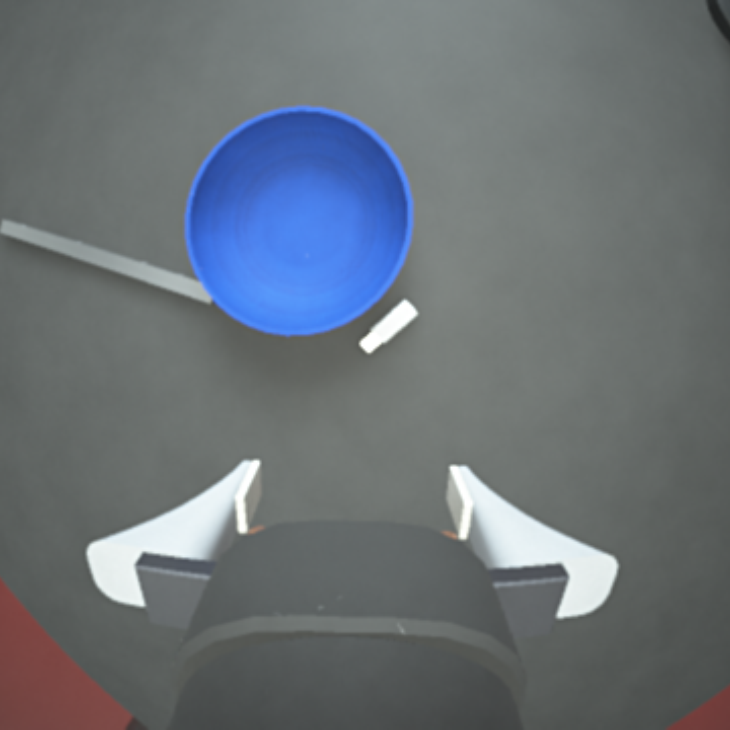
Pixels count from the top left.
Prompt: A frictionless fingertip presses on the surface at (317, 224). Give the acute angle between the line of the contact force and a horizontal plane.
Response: 90°

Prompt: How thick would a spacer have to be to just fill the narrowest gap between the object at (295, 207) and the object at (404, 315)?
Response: 2.2 cm

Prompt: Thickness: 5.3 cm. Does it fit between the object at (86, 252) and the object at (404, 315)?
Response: yes

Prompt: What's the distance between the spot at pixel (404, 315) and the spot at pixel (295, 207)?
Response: 10.5 cm

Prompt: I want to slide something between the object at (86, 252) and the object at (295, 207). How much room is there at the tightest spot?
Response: 1.6 cm

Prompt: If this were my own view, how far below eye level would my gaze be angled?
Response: 79°

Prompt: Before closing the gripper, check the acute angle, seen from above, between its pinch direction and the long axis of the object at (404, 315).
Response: 43°

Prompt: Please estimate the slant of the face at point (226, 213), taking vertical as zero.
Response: 50°

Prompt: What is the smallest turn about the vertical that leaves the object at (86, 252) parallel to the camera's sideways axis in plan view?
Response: 19°

